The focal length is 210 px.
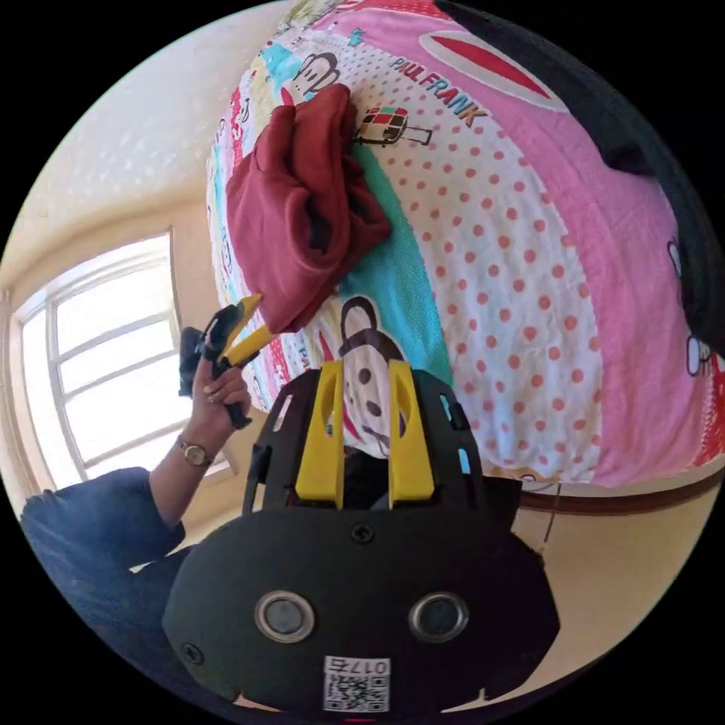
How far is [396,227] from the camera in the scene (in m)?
0.172

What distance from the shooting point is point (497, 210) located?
107 mm

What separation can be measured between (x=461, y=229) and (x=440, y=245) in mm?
22

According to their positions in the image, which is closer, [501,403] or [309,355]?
[501,403]

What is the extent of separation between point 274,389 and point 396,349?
48.8cm

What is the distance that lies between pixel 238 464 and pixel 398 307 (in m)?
1.734

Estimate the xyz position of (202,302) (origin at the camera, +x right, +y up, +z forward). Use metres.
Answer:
(-1.197, 0.505, 1.278)

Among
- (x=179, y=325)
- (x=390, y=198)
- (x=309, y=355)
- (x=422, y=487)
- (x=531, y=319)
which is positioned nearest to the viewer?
(x=422, y=487)

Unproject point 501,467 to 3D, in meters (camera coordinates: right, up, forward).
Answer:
(0.125, -0.087, 0.151)

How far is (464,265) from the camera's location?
5.59 inches

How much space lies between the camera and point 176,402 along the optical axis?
1.317 meters

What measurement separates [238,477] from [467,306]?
1837 millimetres

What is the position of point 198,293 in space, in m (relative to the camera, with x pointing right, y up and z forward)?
(-1.238, 0.576, 1.254)

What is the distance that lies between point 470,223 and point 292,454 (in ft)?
0.619

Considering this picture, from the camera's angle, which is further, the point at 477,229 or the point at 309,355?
the point at 309,355

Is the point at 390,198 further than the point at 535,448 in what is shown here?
Yes

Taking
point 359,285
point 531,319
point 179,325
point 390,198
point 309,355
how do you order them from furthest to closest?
point 179,325 → point 309,355 → point 359,285 → point 390,198 → point 531,319

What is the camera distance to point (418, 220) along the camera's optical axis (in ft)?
0.513

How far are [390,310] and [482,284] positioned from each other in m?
0.091

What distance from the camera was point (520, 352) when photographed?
0.402 feet

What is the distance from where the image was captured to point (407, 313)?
7.48 inches

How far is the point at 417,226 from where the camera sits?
0.520ft

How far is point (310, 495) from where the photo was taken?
0.059 meters
